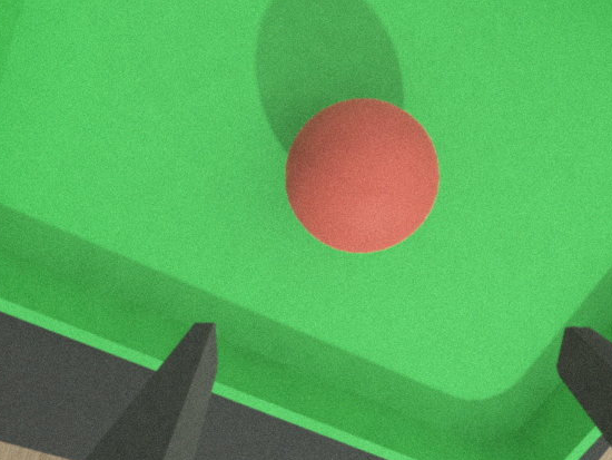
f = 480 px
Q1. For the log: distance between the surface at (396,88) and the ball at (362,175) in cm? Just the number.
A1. 6.3

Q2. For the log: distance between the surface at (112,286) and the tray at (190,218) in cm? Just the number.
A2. 5.2

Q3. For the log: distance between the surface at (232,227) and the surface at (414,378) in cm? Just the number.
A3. 12.3

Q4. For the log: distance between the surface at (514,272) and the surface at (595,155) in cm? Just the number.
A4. 6.2

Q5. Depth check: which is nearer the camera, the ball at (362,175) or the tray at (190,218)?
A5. ball

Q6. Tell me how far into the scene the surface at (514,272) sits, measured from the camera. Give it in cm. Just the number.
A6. 22.8

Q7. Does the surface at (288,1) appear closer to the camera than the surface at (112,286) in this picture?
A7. yes

